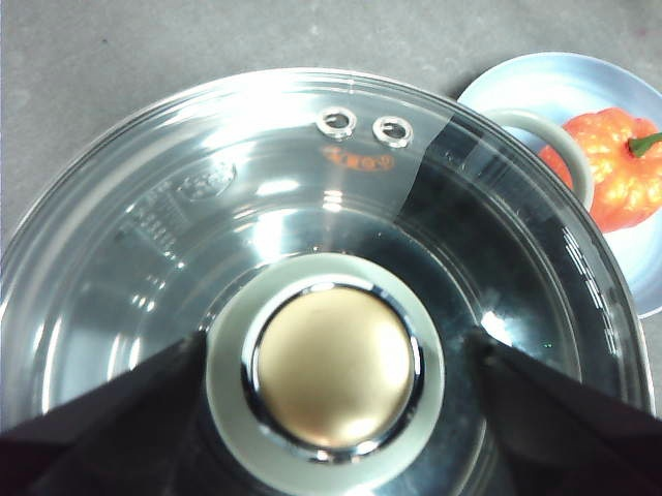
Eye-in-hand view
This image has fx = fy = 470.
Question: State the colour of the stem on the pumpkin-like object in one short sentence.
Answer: The stem is green.

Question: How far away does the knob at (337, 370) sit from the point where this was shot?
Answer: That's 12 cm.

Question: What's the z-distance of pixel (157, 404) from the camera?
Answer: Somewhere near 10 cm.

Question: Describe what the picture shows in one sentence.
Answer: A clear pot lid with a pale-rimmed, gold-topped knob fills most of the view, with an orange pumpkin-like object on a light blue plate at the upper right, all on a grey surface, and dark blurry gripper fingers at the bottom.

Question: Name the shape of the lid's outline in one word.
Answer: Round

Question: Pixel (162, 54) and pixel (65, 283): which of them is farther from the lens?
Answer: Pixel (162, 54) is deeper.

